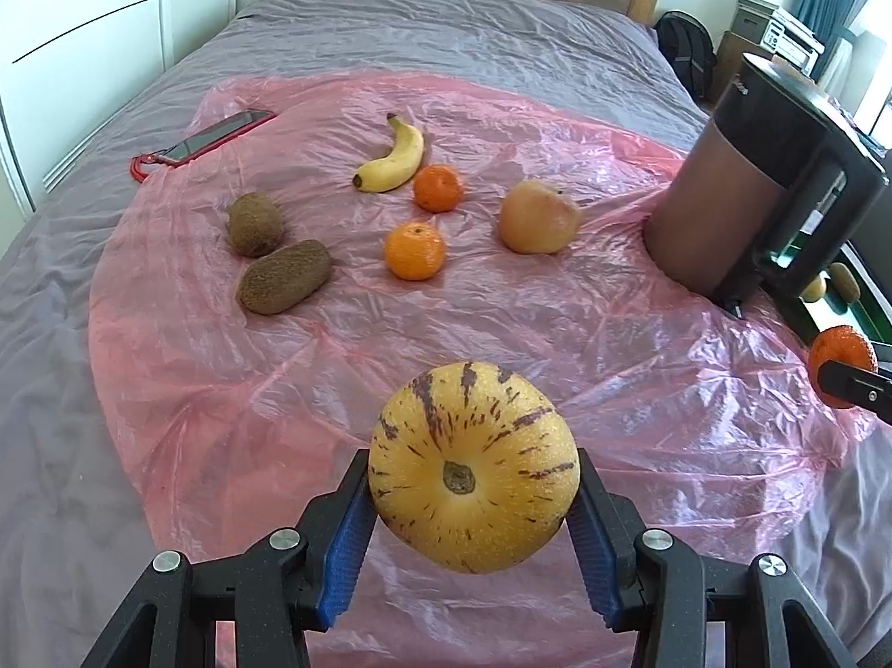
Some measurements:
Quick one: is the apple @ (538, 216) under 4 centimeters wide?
no
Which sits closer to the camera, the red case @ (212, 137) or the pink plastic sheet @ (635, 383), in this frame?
the pink plastic sheet
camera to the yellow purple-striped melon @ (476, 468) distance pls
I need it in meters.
0.09 meters
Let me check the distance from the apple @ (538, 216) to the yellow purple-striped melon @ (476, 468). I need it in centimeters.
27 centimeters
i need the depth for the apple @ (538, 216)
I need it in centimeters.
32 centimeters
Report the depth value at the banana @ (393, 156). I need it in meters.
0.37 meters
